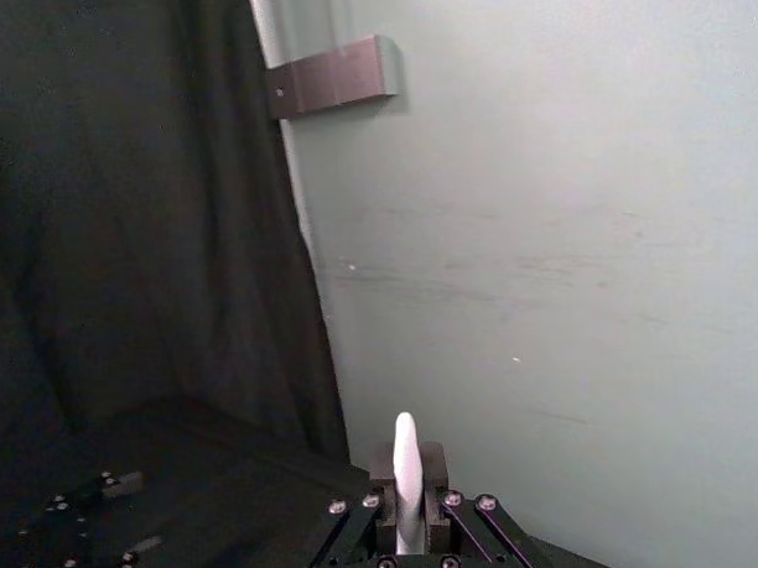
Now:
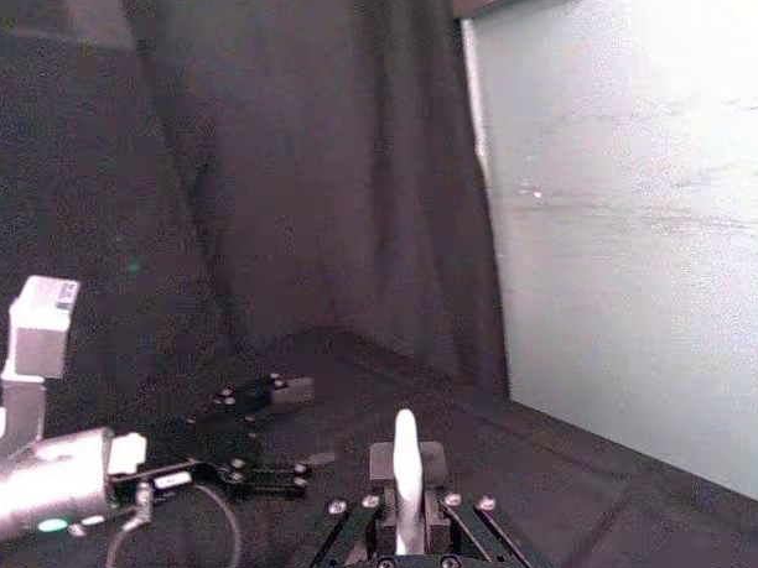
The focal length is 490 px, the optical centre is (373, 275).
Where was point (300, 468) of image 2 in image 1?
[128, 556]
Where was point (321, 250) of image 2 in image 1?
[159, 324]
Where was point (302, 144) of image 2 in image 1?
[135, 229]
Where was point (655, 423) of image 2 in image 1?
[454, 449]
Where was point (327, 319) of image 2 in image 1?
[169, 387]
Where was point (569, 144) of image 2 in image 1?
[372, 228]
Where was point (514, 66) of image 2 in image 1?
[326, 161]
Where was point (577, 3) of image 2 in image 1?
[368, 121]
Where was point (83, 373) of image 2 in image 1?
out of view
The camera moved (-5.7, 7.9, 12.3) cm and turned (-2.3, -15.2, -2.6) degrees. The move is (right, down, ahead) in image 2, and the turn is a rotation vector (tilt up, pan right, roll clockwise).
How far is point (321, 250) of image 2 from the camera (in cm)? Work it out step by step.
Same point in image 1: (159, 324)
Lens distortion: small
With the camera's turn undone = (159, 324) rotated by (2.3, 15.2, 2.6) degrees = (300, 295)
Disparity in y = 295 - 250 = 45 px
Pixels from centre = 295 - 275 = 20 px
Depth = (focal length · move down - pixels from centre · move ahead) / disparity = (490 · 7.9 - 20 · 12.3) / 45 = (3871 - 246) / 45 = 3625 / 45 = 80.6 cm
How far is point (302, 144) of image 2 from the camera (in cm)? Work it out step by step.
Same point in image 1: (135, 229)
Lens distortion: small
With the camera's turn undone = (135, 229) rotated by (2.3, 15.2, 2.6) degrees = (282, 207)
Disparity in y = 207 - 144 = 63 px
Pixels from centre = 207 - 275 = -68 px
Depth = (focal length · move down - pixels from centre · move ahead) / disparity = (490 · 7.9 - (-68) · 12.3) / 63 = (3871 - (-836.4)) / 63 = 4707.4 / 63 = 74.7 cm
